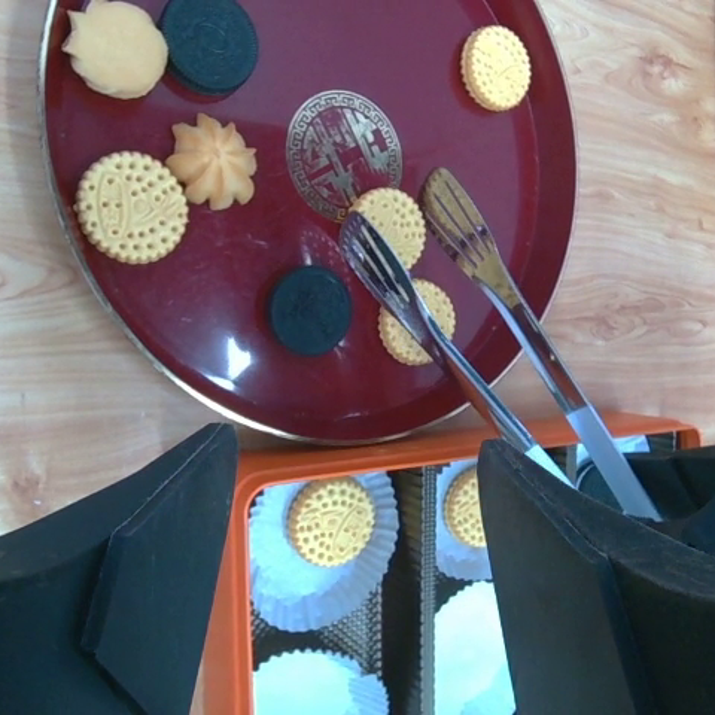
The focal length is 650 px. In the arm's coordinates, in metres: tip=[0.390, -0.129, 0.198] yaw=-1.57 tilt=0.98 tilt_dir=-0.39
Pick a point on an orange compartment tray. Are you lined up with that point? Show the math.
Orange compartment tray: at (286, 465)
Spot straight below the gripper: (170, 398)
Offset right in the picture ≈ 0.044 m
Offset up in the picture ≈ -0.028 m
Picture right, in the arm's axes = (cos(yaw), sin(yaw)) = (cos(-1.57), sin(-1.57)) = (0.001, -1.000)
Picture up, in the arm's axes = (-sin(yaw), cos(yaw)) = (1.000, 0.001)
Move = offset right · picture right + offset up · picture up = 0.044 · (0.001, -1.000) + (-0.028) · (1.000, 0.001) = (-0.028, -0.044) m
New position = tip + move = (0.390, -0.129) + (-0.028, -0.044) = (0.362, -0.173) m
Distance to move = √((-0.028)² + (-0.044)²) = 0.052 m
Lined up (within 0.02 m)? 0.052 ≥ 0.02, so no
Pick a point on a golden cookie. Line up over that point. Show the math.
Golden cookie: at (133, 204)
Spot straight below the gripper: (170, 398)
Offset right in the picture ≈ -0.023 m
Offset up in the picture ≈ 0.087 m
Picture right, in the arm's axes = (cos(yaw), sin(yaw)) = (cos(-1.57), sin(-1.57)) = (0.001, -1.000)
Picture up, in the arm's axes = (-sin(yaw), cos(yaw)) = (1.000, 0.001)
Move = offset right · picture right + offset up · picture up = -0.023 · (0.001, -1.000) + 0.087 · (1.000, 0.001) = (0.087, 0.023) m
New position = tip + move = (0.390, -0.129) + (0.087, 0.023) = (0.477, -0.106) m
Distance to move = √(0.087² + 0.023²) = 0.090 m
Already lined up (within 0.02 m)? 0.090 ≥ 0.02, so no
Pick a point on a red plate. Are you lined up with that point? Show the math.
Red plate: at (374, 48)
Spot straight below the gripper: (170, 398)
Offset right in the picture ≈ 0.102 m
Offset up in the picture ≈ 0.191 m
Picture right, in the arm's axes = (cos(yaw), sin(yaw)) = (cos(-1.57), sin(-1.57)) = (0.001, -1.000)
Picture up, in the arm's axes = (-sin(yaw), cos(yaw)) = (1.000, 0.001)
Move = offset right · picture right + offset up · picture up = 0.102 · (0.001, -1.000) + 0.191 · (1.000, 0.001) = (0.191, -0.102) m
New position = tip + move = (0.390, -0.129) + (0.191, -0.102) = (0.581, -0.231) m
Distance to move = √(0.191² + (-0.102)²) = 0.217 m
Lined up (within 0.02 m)? 0.217 ≥ 0.02, so no
